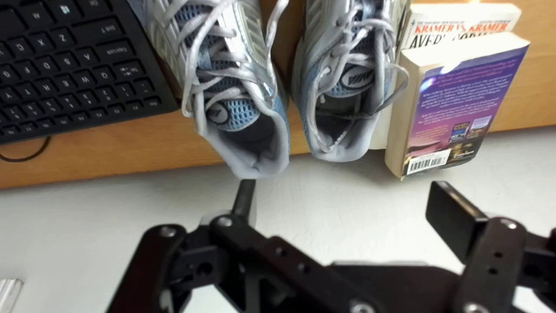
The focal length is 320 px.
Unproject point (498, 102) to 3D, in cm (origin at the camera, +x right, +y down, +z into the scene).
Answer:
(23.1, -5.9, 33.8)

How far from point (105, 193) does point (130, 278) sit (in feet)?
1.323

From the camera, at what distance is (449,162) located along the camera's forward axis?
40.5 cm

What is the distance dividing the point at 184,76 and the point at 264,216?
24.6 cm

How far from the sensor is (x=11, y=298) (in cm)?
35.5

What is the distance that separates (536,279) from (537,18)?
0.324 m

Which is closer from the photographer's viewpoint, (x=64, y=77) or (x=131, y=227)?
(x=64, y=77)

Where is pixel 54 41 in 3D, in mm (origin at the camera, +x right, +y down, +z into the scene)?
(-188, -96, 265)

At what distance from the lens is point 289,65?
12.99 inches

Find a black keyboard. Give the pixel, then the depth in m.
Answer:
(70, 64), 0.281 m

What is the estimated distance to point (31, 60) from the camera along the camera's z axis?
27.8 cm

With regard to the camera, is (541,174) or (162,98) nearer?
(162,98)

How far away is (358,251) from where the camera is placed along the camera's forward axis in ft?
1.254

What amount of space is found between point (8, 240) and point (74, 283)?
120 millimetres

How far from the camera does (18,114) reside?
31.0 cm

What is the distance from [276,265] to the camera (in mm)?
86

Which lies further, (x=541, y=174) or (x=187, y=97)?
(x=541, y=174)

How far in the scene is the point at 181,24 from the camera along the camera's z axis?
0.209m
